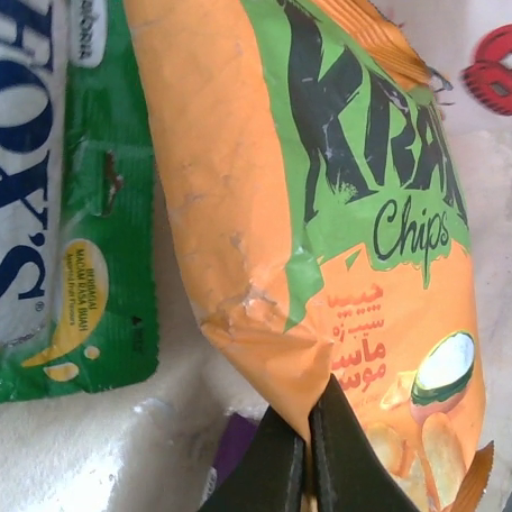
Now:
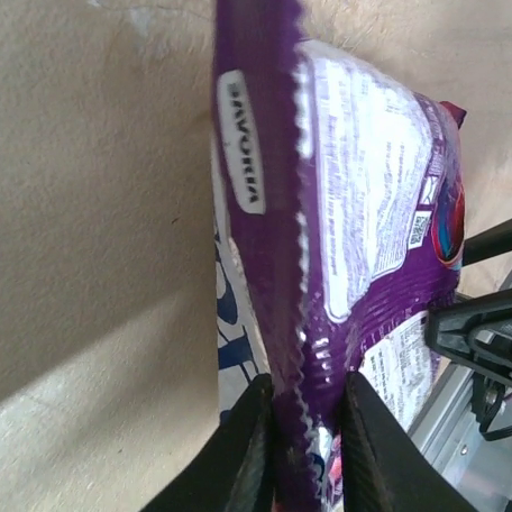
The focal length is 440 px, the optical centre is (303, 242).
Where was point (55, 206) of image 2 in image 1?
out of view
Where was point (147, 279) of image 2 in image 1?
out of view
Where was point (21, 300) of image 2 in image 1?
out of view
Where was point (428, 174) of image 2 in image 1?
hidden
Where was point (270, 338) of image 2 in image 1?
on the gripper
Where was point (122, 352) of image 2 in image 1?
out of view
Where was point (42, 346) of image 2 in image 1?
out of view
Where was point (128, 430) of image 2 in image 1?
out of view
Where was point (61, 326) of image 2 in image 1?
out of view
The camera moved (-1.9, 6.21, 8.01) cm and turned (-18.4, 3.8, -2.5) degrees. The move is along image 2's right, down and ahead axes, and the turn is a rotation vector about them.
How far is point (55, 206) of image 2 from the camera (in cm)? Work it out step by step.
Match in image 1: out of view, so can't triangulate
Estimated depth ≈ 8.5 cm
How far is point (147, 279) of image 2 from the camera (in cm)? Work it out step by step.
Match in image 1: out of view, so can't triangulate
Estimated depth ≈ 10.5 cm
